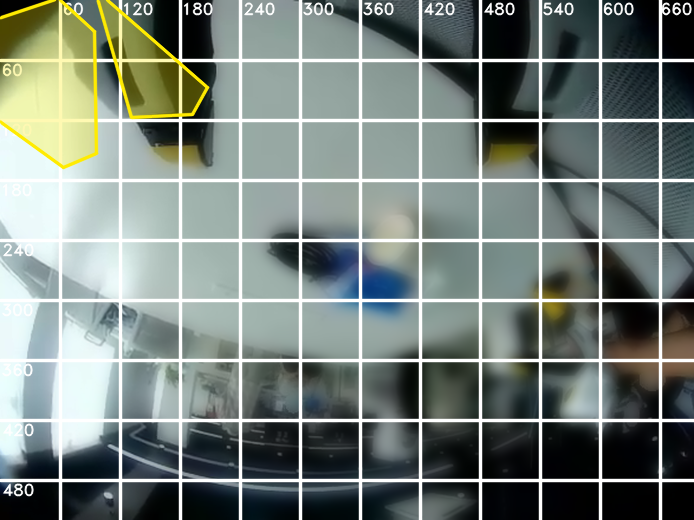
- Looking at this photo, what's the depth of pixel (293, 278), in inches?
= 19.3
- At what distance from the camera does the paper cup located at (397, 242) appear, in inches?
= 12.2
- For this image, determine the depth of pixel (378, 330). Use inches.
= 28.5
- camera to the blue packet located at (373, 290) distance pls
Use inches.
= 17.1
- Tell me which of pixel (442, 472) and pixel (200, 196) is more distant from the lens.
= pixel (442, 472)
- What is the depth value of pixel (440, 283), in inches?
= 16.2
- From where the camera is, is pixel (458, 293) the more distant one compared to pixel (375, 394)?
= No.
